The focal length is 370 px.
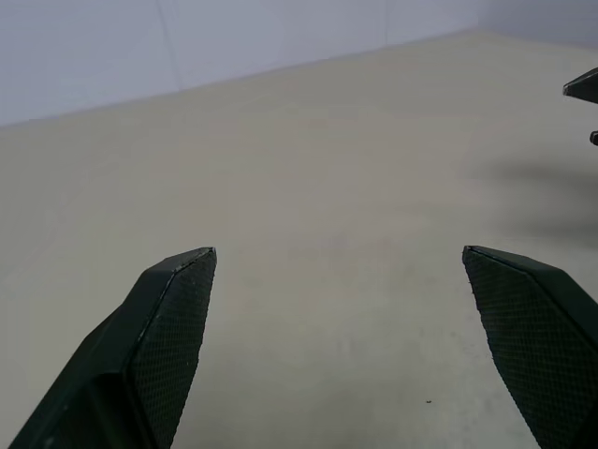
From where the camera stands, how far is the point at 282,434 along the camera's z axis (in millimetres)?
132

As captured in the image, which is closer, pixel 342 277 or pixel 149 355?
pixel 149 355

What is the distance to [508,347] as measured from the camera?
0.267ft

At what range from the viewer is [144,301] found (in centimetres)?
6.7

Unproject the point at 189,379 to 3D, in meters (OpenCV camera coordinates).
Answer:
(-0.024, 0.034, 0.078)

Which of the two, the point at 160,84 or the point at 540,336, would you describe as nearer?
the point at 540,336

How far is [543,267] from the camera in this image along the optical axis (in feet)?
0.250

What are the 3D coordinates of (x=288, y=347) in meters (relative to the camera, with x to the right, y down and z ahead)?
(-0.005, 0.060, 0.179)

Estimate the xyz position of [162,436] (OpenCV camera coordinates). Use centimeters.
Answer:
(-2.5, 3.8, 6.5)

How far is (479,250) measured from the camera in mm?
95

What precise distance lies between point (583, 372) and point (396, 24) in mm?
786

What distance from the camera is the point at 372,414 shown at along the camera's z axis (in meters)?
0.145

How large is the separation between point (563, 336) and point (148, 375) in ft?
0.239

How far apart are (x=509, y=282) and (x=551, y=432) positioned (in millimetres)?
29

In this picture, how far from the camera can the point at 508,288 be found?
81mm

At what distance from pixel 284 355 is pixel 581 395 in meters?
0.130

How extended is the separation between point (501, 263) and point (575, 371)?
0.090 feet

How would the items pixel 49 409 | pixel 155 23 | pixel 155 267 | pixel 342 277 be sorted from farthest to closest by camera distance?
pixel 155 23, pixel 342 277, pixel 155 267, pixel 49 409

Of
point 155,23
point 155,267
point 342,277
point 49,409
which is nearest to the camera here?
point 49,409

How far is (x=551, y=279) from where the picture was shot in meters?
0.072

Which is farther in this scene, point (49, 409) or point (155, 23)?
point (155, 23)

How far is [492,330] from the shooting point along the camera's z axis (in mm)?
88

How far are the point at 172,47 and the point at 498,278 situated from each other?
604 mm
